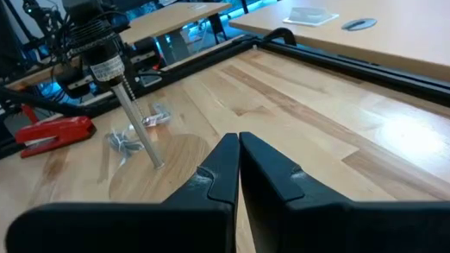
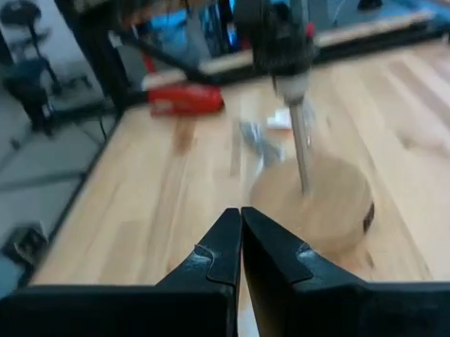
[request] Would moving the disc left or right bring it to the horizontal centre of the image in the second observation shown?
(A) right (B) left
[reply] B
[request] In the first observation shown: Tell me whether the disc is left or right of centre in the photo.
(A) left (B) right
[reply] A
